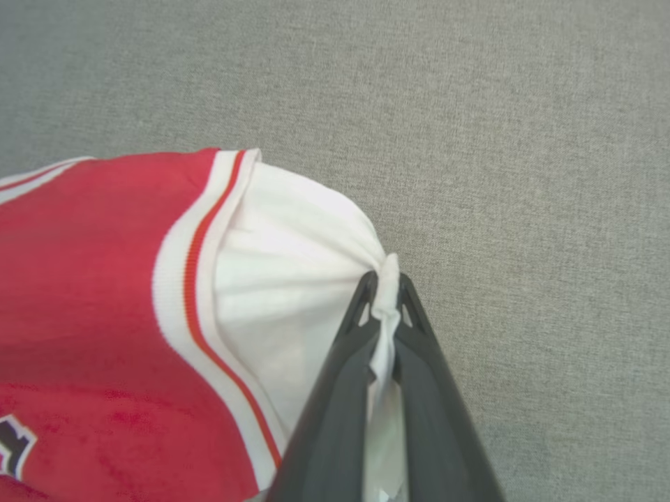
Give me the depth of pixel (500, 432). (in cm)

15.4

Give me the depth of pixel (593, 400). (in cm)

15.2

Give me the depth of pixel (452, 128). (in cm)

17.9

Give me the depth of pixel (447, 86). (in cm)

18.5

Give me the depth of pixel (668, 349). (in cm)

15.2

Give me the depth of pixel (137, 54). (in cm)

20.6

